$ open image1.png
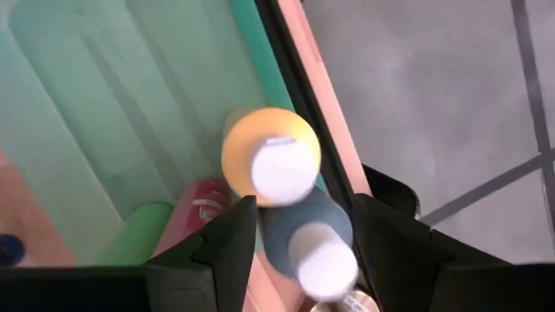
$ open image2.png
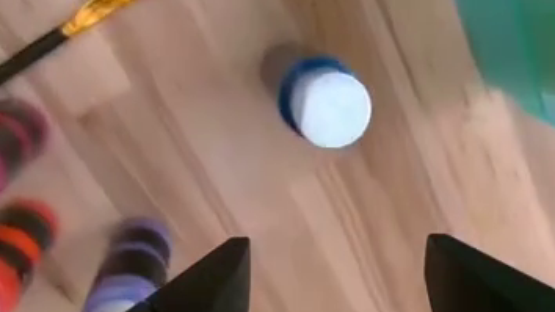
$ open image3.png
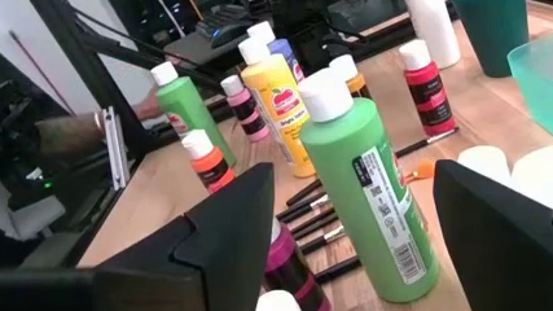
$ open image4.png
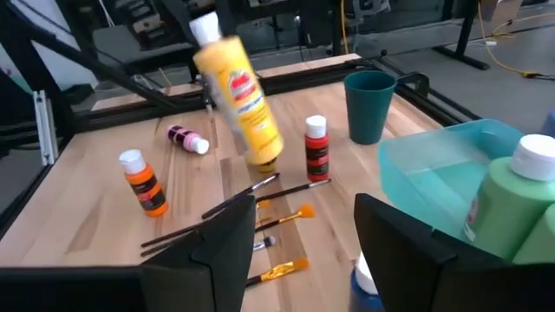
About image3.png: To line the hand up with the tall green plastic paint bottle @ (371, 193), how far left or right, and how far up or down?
right 1.7cm; down 7.8cm
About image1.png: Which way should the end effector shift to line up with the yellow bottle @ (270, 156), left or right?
left
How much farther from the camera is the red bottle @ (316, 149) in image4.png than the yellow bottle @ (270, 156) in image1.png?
26.4cm
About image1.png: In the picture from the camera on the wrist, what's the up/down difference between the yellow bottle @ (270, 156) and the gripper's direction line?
up 1.1cm
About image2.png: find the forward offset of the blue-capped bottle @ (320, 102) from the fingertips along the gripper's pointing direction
around 7.7cm
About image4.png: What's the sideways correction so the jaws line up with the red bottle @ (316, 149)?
right 3.5cm
